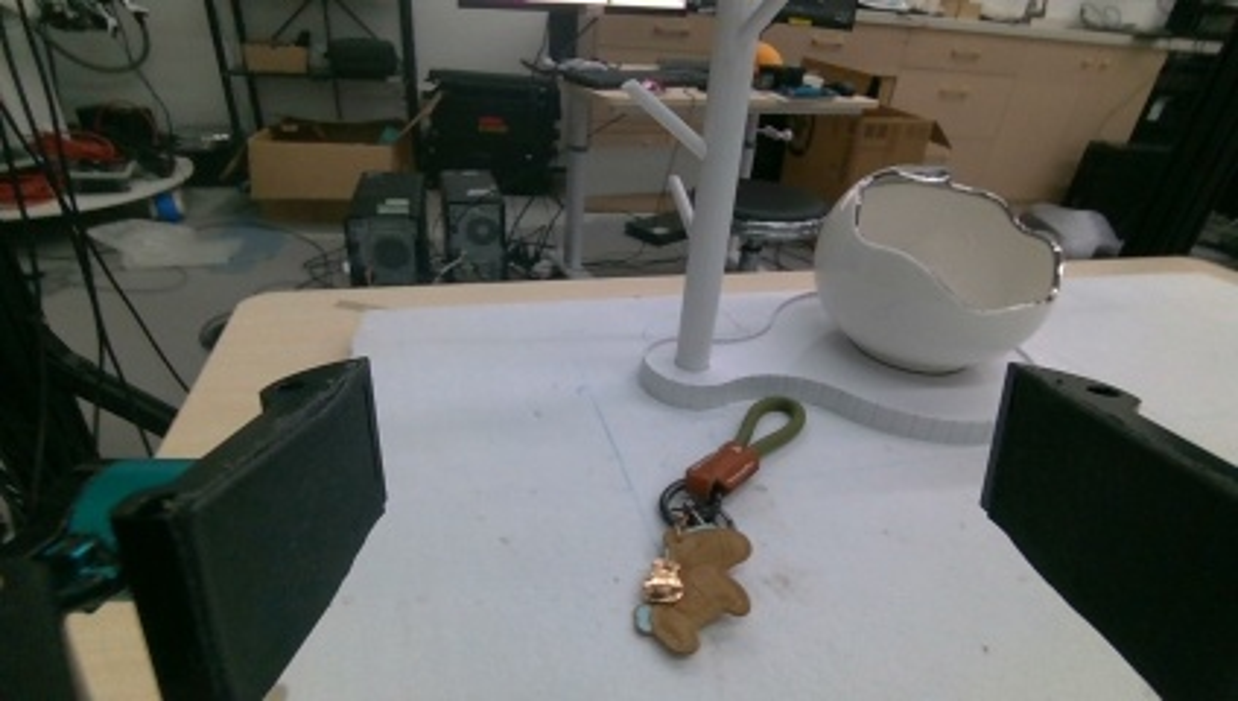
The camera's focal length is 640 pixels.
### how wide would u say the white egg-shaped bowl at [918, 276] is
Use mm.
128

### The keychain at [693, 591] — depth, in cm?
23.9

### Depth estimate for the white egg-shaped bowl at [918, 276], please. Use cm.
33.2

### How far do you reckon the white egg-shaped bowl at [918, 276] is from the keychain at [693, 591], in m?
0.205

